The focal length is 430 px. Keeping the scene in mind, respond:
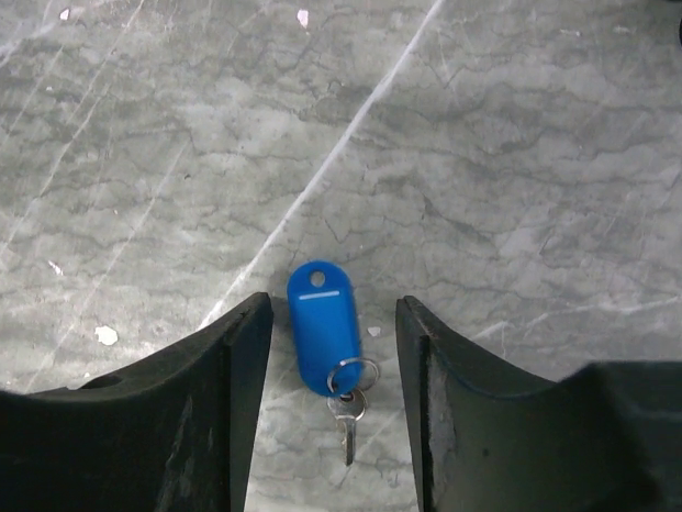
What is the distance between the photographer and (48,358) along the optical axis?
0.531 feet

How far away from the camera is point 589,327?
0.495 ft

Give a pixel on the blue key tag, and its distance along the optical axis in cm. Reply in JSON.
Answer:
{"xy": [323, 326], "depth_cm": 14.9}

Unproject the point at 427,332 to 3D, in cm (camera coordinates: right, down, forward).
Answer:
(2.1, 1.8, 10.3)

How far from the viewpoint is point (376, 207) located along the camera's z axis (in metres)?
0.15

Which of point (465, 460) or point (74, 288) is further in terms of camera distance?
point (74, 288)

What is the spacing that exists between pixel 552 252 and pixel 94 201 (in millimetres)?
161

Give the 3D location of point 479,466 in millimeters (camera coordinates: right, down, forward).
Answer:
(20, 30, 60)

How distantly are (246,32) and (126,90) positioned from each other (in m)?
0.04

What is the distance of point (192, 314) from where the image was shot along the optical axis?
0.16 metres

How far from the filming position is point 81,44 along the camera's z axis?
0.471ft

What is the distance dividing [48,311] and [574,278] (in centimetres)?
18.9

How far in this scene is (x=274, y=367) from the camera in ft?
0.52

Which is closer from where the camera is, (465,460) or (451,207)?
(465,460)

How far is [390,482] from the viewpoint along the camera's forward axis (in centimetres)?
16.4

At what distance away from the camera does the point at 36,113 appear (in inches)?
5.82

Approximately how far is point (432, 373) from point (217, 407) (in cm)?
4.5
